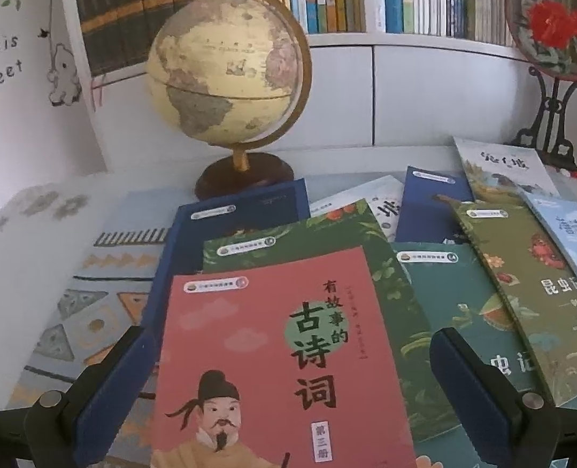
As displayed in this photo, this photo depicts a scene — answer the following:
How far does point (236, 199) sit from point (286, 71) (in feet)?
0.542

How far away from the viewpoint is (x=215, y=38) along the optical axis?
0.917 ft

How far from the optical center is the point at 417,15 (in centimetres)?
43.1

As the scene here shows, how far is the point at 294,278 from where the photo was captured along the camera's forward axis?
0.268 metres

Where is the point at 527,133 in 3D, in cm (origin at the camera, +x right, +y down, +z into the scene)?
(42.9, -18.1, 45.5)

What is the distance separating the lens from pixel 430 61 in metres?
0.439

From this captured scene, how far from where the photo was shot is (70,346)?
25.6cm

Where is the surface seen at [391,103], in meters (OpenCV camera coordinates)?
(0.168, -0.214, 0.492)

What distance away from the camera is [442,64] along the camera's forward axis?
0.438m

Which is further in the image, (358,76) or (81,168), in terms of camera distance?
(81,168)

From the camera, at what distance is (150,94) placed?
343mm

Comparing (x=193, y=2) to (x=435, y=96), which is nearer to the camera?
(x=193, y=2)

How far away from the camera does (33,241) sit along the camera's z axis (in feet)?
1.361

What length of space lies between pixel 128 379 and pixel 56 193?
0.641 meters

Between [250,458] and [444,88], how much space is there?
1.837 ft

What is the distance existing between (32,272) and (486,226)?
0.561 m

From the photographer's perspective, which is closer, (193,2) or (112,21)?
(193,2)

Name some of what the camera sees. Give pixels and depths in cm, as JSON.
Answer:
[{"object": "leafy green book", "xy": [347, 242], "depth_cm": 28.7}, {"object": "globe", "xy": [230, 76], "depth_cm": 29.7}, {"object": "red book", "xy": [283, 386], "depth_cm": 20.3}, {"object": "patterned mat", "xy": [91, 306], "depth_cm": 29.8}]
